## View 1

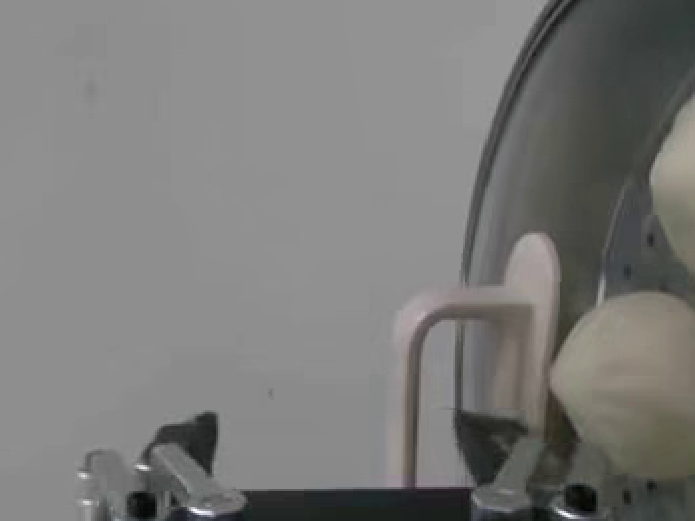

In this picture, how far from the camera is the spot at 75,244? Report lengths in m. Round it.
roughly 0.48 metres
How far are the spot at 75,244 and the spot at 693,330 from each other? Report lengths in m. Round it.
roughly 0.41 metres
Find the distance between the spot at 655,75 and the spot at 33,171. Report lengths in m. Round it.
roughly 0.41 metres
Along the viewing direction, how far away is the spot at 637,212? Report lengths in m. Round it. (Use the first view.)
roughly 0.30 metres
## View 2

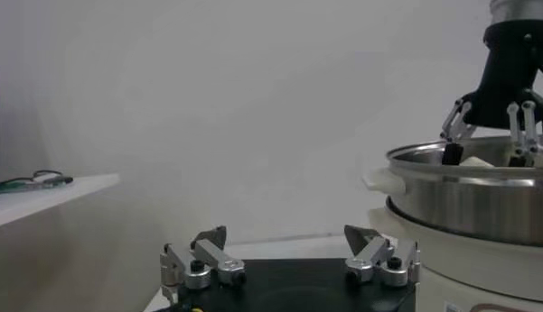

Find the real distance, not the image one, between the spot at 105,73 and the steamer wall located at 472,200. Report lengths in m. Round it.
roughly 0.74 metres
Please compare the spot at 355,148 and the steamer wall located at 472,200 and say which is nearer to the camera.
the steamer wall located at 472,200
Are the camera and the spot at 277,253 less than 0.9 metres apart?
yes
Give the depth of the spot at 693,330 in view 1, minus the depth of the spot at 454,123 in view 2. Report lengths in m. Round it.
-0.12 metres
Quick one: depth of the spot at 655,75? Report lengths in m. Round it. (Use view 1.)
roughly 0.26 metres
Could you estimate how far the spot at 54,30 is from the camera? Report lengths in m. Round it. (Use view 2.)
roughly 0.67 metres
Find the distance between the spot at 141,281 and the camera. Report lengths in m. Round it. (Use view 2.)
roughly 0.74 metres
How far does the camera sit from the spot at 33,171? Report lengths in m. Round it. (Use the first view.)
roughly 0.48 metres
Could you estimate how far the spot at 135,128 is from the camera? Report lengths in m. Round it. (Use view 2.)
roughly 0.69 metres
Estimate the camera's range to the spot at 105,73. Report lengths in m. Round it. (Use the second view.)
roughly 0.68 metres
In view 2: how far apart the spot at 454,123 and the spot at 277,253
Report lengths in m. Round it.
roughly 0.43 metres
